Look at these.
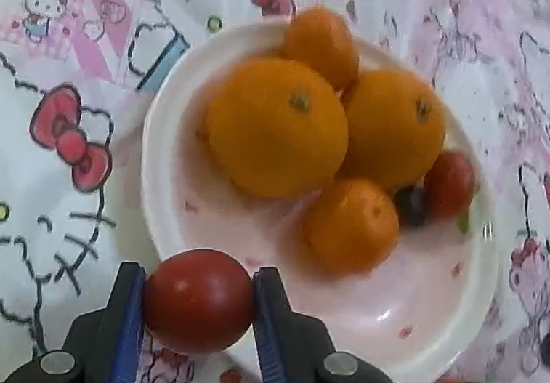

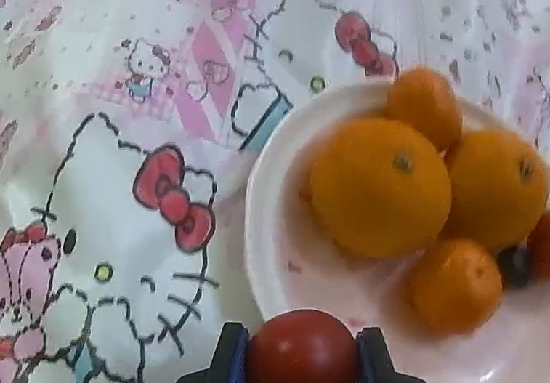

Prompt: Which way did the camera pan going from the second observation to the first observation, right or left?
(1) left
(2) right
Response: 2

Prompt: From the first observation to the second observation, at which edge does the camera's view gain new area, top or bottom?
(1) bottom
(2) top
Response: 2

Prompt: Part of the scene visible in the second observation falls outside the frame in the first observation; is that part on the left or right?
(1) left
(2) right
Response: 1

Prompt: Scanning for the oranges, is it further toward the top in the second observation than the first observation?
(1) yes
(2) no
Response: 2

